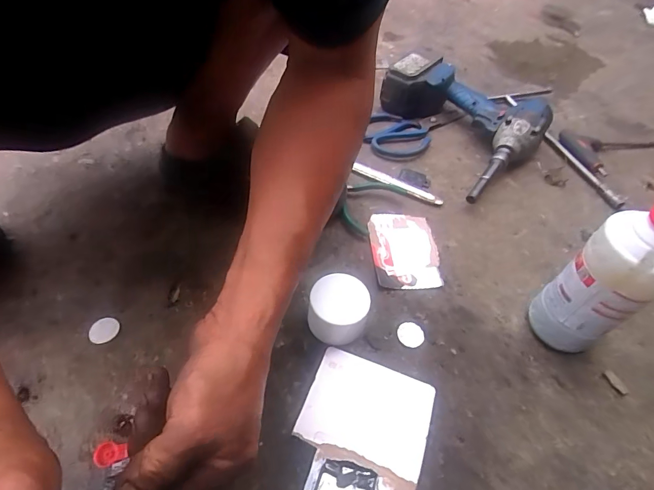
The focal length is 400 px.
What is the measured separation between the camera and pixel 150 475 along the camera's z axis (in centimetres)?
21.2

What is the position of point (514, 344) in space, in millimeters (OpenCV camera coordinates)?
(192, 102, 405)

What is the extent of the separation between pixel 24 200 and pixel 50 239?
0.087 metres

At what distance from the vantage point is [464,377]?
38.5 centimetres

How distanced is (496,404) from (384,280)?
0.530ft

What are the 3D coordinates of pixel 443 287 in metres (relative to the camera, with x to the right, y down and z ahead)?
(0.133, 0.048, 0.451)

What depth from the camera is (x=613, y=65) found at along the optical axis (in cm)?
92.2

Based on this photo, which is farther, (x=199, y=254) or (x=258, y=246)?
(x=199, y=254)

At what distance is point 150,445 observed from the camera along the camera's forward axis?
0.711ft

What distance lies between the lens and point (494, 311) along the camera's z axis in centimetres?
42.9

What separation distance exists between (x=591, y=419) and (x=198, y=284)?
1.313ft

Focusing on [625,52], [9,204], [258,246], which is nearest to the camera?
[258,246]

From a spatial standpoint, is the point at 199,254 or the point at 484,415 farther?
the point at 199,254

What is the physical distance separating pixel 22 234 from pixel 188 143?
0.214 metres

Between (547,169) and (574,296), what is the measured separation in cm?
31.8

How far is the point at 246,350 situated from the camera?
0.234 metres

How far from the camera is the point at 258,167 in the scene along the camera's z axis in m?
0.297

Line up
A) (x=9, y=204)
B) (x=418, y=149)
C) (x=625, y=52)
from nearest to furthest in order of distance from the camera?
(x=9, y=204)
(x=418, y=149)
(x=625, y=52)

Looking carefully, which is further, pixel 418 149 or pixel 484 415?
pixel 418 149

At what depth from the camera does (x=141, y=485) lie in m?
0.214

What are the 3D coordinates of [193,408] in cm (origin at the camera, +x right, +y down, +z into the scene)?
(-7.1, 8.7, 21.1)

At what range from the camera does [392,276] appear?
44.5 centimetres

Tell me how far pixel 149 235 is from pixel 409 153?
0.388 metres
